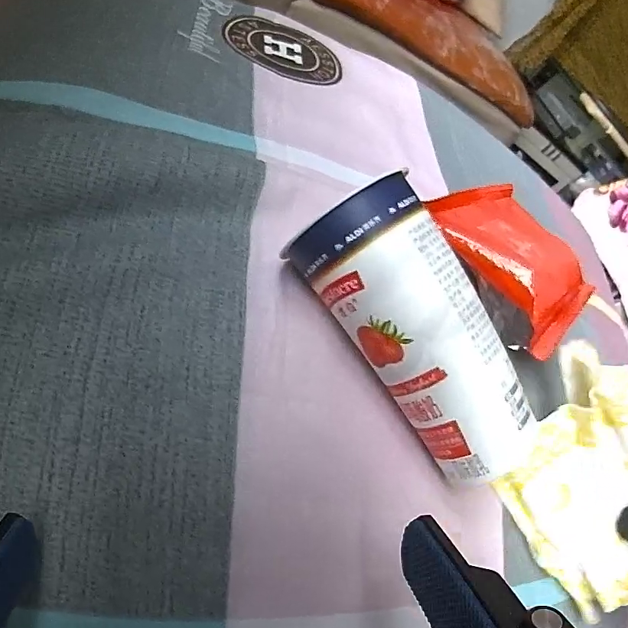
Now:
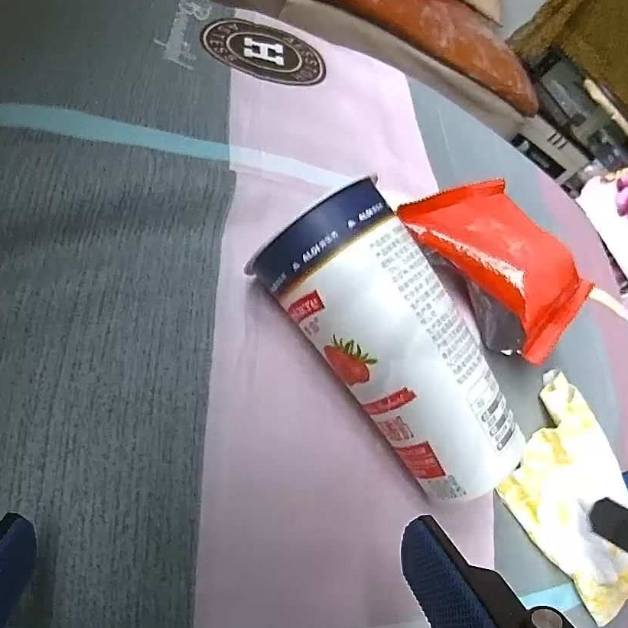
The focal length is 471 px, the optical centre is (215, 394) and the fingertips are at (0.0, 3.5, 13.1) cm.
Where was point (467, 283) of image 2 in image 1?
[478, 279]
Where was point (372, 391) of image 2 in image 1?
[404, 371]
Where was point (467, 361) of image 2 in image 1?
[492, 345]
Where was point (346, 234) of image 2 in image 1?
[387, 219]
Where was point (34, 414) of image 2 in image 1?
[68, 387]
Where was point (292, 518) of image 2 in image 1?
[323, 496]
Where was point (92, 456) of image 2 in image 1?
[128, 430]
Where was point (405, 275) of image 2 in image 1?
[438, 261]
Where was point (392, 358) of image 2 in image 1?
[426, 339]
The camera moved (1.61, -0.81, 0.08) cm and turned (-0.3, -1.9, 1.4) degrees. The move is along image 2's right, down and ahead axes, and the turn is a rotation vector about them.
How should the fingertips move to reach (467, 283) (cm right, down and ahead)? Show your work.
Match in image 1: (478, 279)
Lens distortion: too large to triangulate
Estimated depth: about 20.1 cm
Right of the camera: about 12.3 cm
Down from the camera: about -5.4 cm
Offset = (right, down, depth) - fingertips = (12.3, -5.4, 20.1) - (0.0, 3.5, 13.1) = (12.3, -8.9, 7.0) cm
Between the fingers? no
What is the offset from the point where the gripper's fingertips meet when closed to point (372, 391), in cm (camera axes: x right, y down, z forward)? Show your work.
Match in image 1: (404, 371)
Lens distortion: too large to triangulate
Estimated depth: about 14.4 cm
Right of the camera: about 5.0 cm
Down from the camera: about -0.1 cm
Offset = (right, down, depth) - fingertips = (5.0, -0.1, 14.4) - (0.0, 3.5, 13.1) = (5.0, -3.6, 1.3) cm
Between the fingers? no
